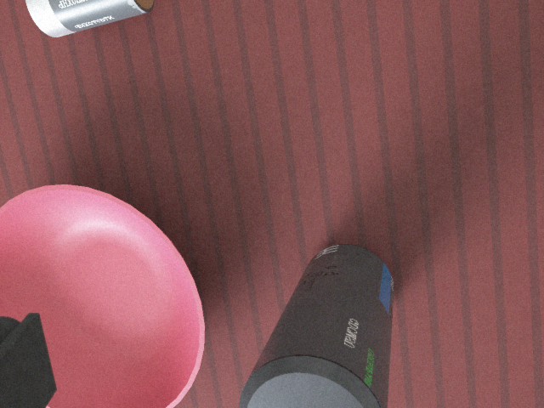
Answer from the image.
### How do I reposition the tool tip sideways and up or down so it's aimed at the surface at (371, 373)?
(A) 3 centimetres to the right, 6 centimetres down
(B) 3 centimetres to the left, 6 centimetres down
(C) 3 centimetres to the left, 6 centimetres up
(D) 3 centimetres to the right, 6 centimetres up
A

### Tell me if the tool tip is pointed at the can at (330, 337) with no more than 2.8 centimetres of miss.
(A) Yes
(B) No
B

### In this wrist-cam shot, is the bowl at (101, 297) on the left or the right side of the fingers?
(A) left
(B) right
A

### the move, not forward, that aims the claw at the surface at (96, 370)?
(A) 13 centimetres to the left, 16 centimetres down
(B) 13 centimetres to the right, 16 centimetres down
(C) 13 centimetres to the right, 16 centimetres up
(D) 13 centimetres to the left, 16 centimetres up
A

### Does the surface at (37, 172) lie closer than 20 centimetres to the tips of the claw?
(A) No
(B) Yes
A

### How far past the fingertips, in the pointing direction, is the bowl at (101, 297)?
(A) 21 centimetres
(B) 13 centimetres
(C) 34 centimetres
A

